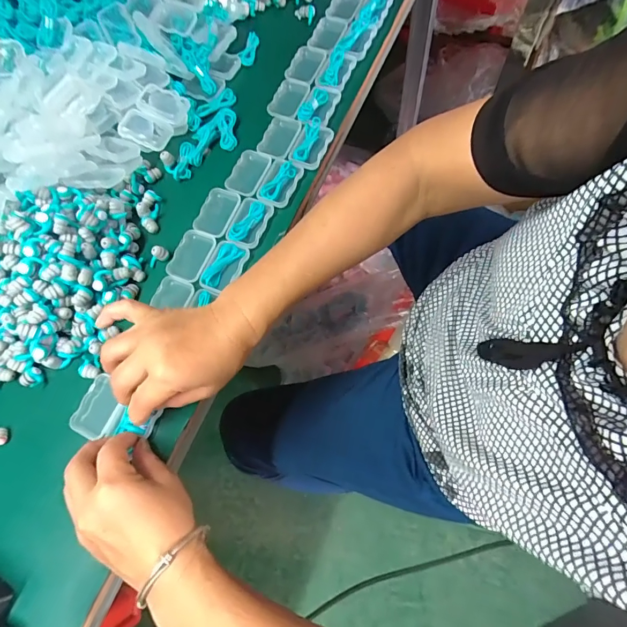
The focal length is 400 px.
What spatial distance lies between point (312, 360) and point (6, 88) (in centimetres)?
69.8

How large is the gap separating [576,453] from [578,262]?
0.113m

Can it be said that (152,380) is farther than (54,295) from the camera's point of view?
No

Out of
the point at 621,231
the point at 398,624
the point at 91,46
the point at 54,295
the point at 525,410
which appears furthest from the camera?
the point at 398,624

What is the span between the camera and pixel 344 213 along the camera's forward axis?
0.322m

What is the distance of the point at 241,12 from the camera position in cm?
53.2

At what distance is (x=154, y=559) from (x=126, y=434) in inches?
4.33

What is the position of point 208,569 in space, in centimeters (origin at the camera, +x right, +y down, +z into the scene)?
(-7.1, 17.2, 26.6)

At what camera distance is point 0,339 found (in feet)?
1.259

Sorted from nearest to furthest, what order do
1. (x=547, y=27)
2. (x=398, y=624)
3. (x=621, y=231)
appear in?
(x=621, y=231) < (x=547, y=27) < (x=398, y=624)

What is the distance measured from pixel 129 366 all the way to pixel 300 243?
168mm

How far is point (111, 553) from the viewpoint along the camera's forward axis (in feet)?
0.890

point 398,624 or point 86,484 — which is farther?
point 398,624

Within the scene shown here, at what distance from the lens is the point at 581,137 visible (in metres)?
0.230

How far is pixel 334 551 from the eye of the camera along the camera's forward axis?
95.4 cm

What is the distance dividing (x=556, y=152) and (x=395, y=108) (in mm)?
1353

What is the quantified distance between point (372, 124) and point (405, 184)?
1317 millimetres

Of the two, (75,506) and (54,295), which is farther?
(54,295)

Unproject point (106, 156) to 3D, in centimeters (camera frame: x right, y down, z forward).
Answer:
(-22.7, -17.3, 43.4)

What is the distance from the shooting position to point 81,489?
0.284 m

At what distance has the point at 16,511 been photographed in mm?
352

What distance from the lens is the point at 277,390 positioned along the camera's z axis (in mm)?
600

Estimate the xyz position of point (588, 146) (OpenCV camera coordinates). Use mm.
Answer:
(160, -98, 231)
